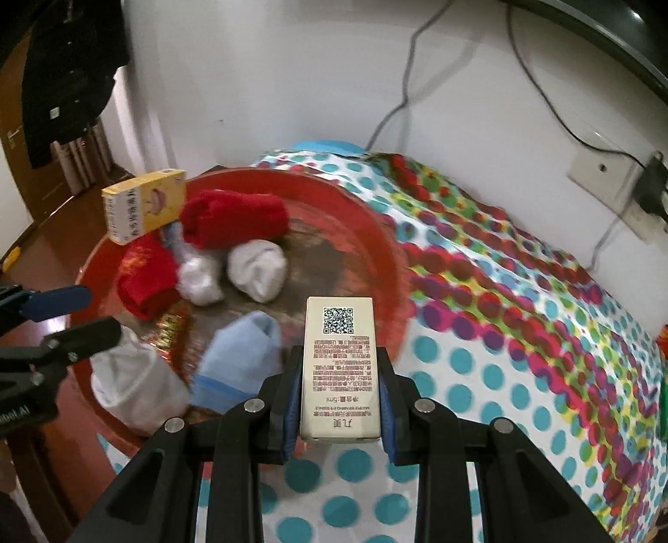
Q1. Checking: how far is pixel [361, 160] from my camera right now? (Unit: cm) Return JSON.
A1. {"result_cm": 35.6}

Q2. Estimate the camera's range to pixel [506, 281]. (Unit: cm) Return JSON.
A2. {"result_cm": 26.5}

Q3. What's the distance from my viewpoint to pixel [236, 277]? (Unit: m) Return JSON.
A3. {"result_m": 0.210}

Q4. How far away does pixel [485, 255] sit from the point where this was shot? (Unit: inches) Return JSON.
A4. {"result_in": 11.4}

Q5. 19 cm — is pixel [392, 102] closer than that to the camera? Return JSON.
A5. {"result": false}

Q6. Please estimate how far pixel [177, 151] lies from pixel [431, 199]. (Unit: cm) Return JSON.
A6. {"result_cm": 95.5}

